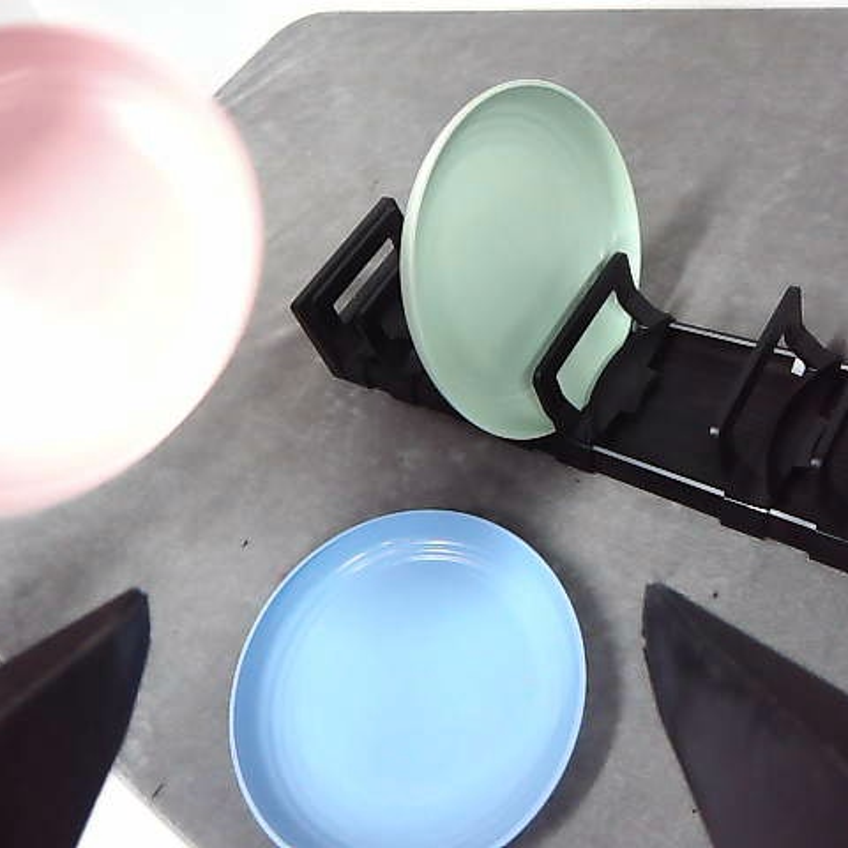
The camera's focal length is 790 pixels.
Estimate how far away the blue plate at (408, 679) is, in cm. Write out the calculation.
True size ~ 19.2 cm
Edges: (234, 679), (585, 679)
Size in pixels = 585 - 234 = 351 px
Distance = focal length * true size / size in pixels = 790 * 19.2 / 351 = 43.2 cm
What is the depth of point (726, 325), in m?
0.516
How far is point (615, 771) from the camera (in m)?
0.384
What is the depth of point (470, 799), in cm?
38.8
